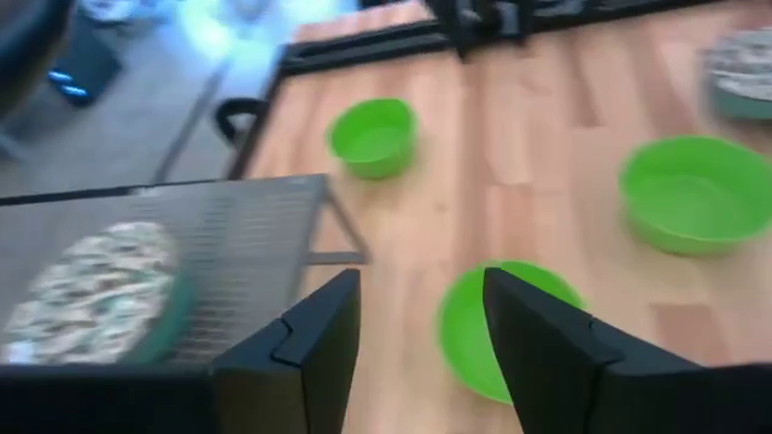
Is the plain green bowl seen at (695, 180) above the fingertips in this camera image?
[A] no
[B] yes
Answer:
B
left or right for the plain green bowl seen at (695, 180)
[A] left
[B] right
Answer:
B
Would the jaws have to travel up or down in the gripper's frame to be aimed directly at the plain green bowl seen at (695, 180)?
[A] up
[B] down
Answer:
B
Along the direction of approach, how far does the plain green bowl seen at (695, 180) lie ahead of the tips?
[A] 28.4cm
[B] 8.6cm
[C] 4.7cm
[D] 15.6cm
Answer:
A
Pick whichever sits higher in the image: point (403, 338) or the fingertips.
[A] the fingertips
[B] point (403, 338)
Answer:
A
